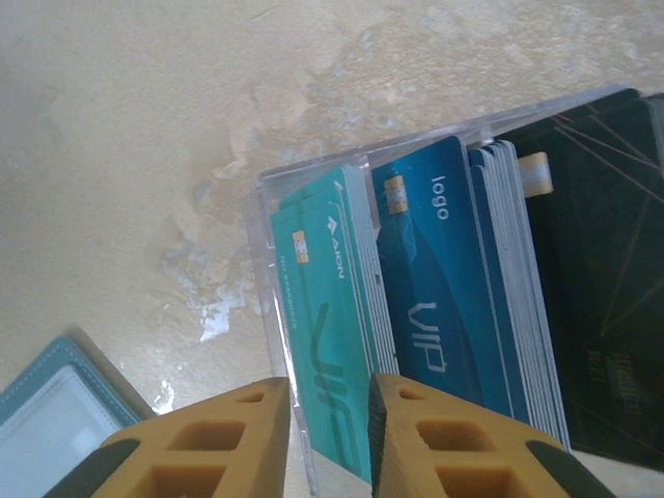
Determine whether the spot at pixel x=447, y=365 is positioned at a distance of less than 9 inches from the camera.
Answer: Yes
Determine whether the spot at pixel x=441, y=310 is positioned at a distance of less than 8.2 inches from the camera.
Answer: Yes
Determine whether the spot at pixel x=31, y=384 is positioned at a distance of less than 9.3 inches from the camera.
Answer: Yes
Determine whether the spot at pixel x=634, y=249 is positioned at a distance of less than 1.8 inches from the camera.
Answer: No
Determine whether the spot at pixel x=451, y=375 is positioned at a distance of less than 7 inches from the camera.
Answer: Yes
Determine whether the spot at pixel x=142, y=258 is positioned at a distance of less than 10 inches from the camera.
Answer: Yes
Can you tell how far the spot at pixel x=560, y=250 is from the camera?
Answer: 4.1 inches
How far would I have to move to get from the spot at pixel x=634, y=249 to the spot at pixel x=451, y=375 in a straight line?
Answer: 2.2 inches
